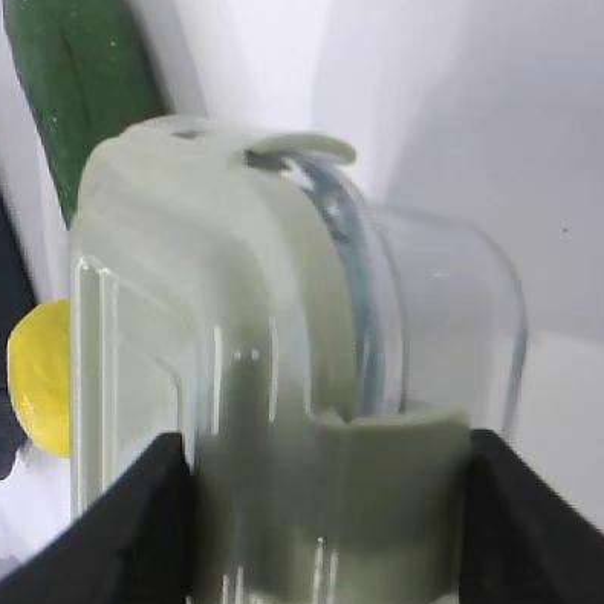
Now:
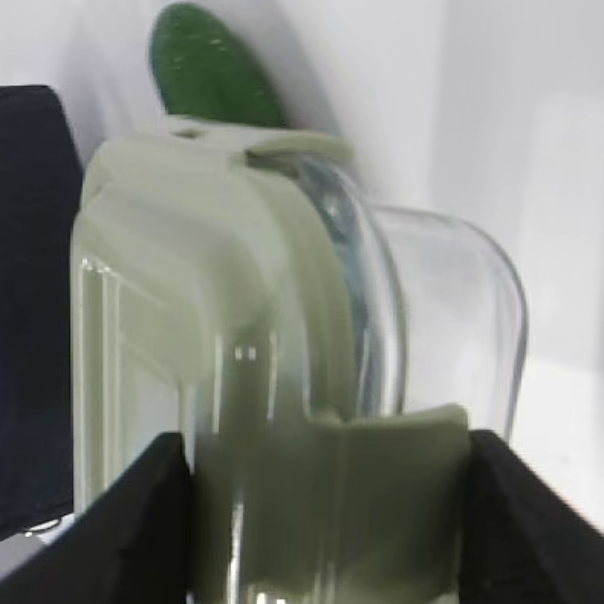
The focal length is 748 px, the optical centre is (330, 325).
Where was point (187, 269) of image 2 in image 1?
moved
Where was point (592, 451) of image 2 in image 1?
hidden
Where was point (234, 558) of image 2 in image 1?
moved
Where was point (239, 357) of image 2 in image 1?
moved
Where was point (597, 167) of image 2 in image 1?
[403, 175]
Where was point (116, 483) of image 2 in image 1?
on the gripper
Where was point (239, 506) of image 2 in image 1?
moved
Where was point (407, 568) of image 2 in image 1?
moved
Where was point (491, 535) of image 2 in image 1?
on the gripper
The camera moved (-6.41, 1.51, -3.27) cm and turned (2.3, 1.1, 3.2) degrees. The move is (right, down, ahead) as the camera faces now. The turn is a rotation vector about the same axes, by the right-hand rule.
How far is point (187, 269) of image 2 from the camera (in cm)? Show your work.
In image 1: it moved, so can't triangulate
Depth ~ 10.7 cm
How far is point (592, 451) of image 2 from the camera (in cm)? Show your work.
In image 1: hidden, so can't triangulate
Depth ~ 22.9 cm
